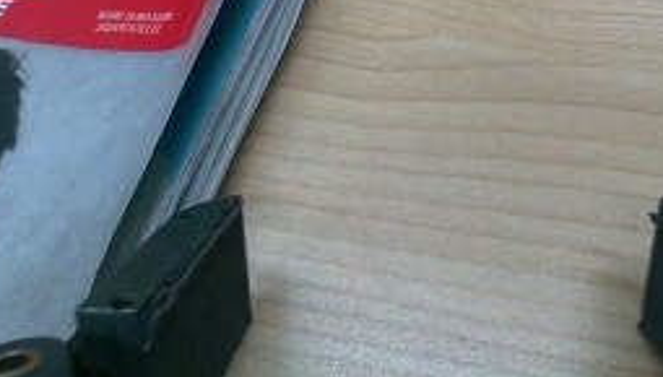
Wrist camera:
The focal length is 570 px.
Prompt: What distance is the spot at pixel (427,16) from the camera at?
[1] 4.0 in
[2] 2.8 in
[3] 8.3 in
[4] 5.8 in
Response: 4

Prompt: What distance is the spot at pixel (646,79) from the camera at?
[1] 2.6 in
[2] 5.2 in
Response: 2

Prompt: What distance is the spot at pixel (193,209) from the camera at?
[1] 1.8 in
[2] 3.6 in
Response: 2

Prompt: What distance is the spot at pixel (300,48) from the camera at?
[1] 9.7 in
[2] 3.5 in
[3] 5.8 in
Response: 3

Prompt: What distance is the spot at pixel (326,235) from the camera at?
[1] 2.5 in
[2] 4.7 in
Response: 2

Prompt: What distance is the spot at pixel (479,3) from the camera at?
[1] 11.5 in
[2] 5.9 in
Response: 2

